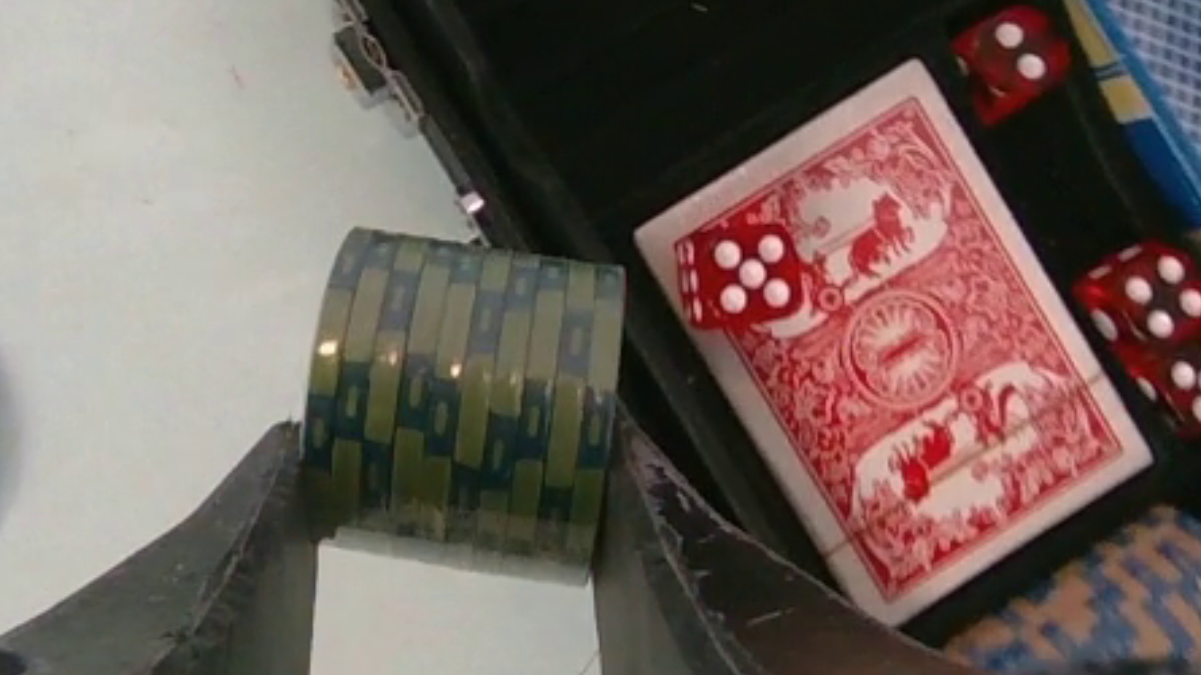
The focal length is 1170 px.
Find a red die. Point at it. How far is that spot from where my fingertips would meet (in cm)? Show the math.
Where the fingertips would meet: pixel (454, 444), depth ≈ 14.9 cm
Red die: pixel (740, 263), depth ≈ 21.5 cm
Ahead = object depth − fingertip depth = 21.5 − 14.9 = 6.6 cm
Right of the fingertips ≈ 5.3 cm
Down from the fingertips ≈ -2.5 cm
Distance = √(ahead² + right² + down²) = √(6.6² + 5.3² + (-2.5)²) = 8.8 cm
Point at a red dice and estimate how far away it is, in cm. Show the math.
Position in the image: (1145, 295)
Opposite edges: (1123, 251), (1167, 340)
Apparent size = √((1167 − 1123)² + (340 − 251)²) = 99 px
Actual size ≈ 1.9 cm
Depth = focal length × actual size / apparent size = 1170 × 1.9 / 99 = 22.5 cm
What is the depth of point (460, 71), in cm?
20.1
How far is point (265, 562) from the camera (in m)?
0.10
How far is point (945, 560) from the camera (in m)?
0.22
